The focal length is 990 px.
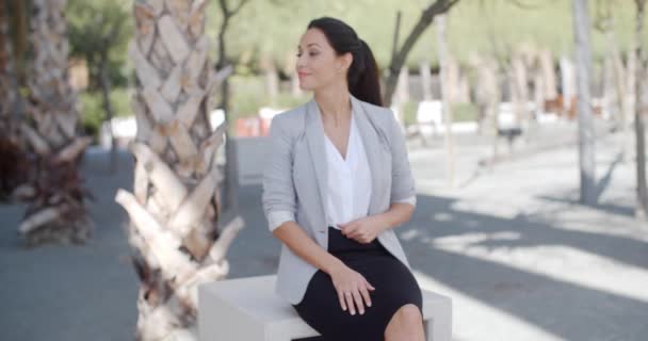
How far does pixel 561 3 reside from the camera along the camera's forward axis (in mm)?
26875

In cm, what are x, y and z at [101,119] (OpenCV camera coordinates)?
(-714, -163, 3188)

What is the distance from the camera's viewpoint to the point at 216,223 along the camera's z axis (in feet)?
16.4

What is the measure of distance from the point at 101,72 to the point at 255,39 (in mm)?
7632

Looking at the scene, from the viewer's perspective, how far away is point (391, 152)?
351 cm

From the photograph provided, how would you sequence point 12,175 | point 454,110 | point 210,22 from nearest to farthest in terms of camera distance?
point 12,175 → point 210,22 → point 454,110

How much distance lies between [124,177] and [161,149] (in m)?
13.0

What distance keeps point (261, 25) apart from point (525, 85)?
13.1 metres

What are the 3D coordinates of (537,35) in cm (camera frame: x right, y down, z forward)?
(676, -426, 3138)

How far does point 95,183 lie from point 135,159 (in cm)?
1189

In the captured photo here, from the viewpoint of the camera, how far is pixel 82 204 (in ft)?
30.9

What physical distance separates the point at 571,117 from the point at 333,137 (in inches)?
1309

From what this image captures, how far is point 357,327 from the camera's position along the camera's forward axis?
312 cm

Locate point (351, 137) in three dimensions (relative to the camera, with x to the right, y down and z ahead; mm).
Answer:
(95, -113, 3461)

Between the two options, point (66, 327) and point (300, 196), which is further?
point (66, 327)

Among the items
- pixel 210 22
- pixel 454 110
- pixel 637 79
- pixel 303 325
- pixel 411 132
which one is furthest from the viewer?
pixel 454 110

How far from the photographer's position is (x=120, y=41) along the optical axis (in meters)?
21.8

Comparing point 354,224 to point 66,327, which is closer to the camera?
point 354,224

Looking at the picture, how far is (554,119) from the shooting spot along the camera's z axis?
1473 inches

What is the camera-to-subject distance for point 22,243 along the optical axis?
9.52 m

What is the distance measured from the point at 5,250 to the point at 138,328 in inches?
178

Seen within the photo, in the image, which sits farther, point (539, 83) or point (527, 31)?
point (539, 83)

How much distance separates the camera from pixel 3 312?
20.3 feet
